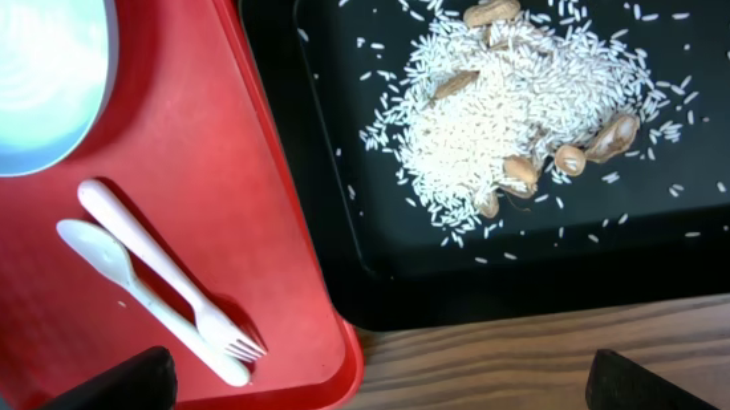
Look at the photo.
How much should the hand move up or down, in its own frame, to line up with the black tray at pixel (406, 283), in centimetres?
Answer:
7.5 down
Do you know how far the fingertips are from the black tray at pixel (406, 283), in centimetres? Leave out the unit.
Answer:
16.4
